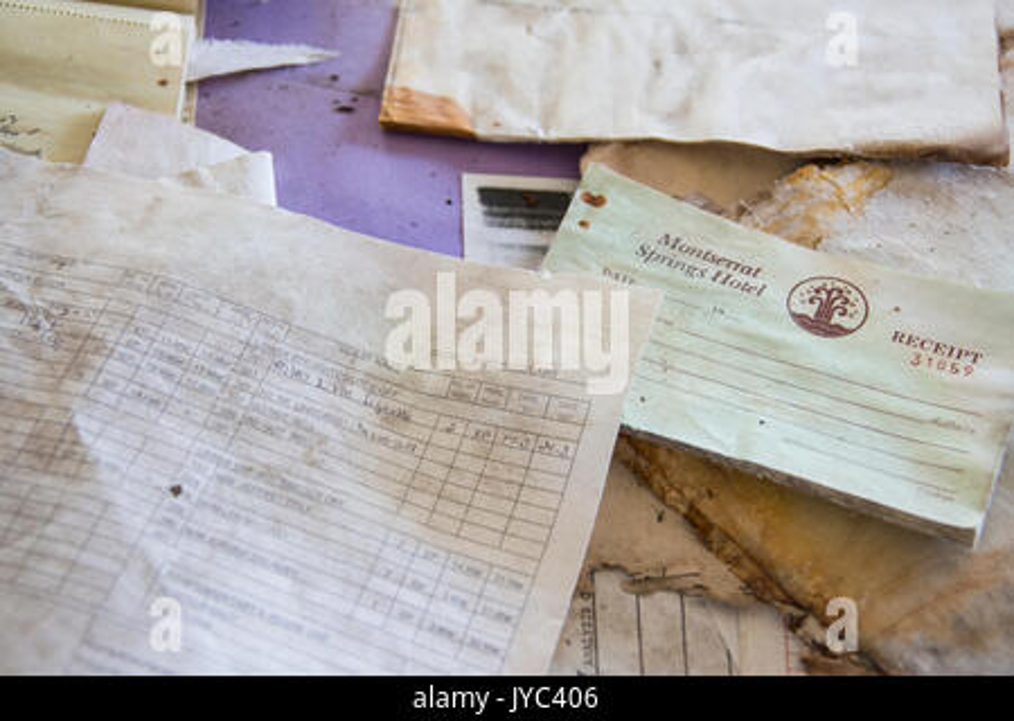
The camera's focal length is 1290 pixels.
How wide should I open the fingers to get around the tree logo on receipt at pixel (828,307)?
Around 2.7 centimetres, I'd say.

